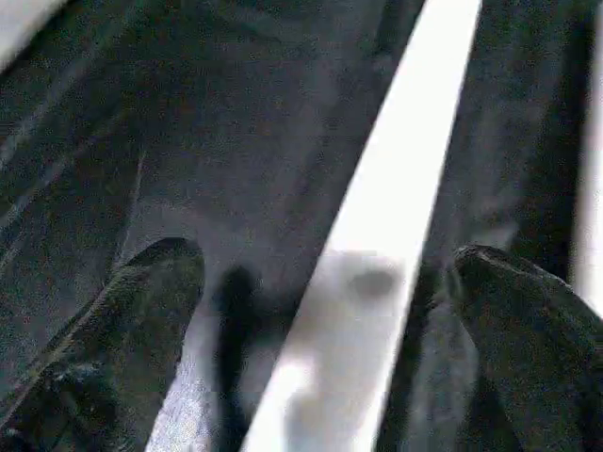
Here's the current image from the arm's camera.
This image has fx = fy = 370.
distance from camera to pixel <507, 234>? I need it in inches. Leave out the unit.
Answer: 6.1
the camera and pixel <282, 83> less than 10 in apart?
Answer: yes
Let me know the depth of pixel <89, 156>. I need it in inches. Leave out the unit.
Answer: 6.1
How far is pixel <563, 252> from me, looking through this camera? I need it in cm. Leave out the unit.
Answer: 15.5
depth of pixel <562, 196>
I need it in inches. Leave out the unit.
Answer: 6.5
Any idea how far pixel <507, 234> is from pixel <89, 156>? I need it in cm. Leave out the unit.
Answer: 17.7
